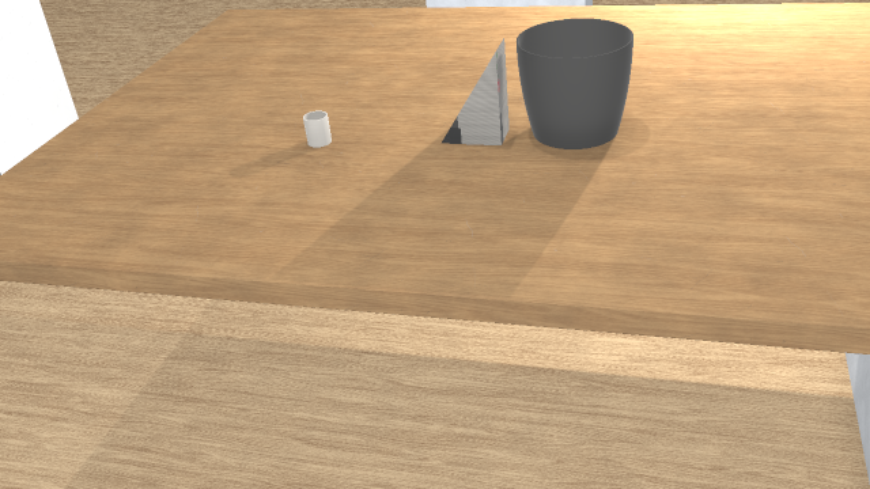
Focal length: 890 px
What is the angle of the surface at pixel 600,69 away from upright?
2 deg.
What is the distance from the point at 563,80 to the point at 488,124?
11cm.
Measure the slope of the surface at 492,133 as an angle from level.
89 deg.
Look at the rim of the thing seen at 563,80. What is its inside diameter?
13cm.
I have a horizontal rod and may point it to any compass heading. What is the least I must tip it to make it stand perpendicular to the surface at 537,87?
5 deg.
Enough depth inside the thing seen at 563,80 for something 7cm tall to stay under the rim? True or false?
True.
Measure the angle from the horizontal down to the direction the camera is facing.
32 deg.
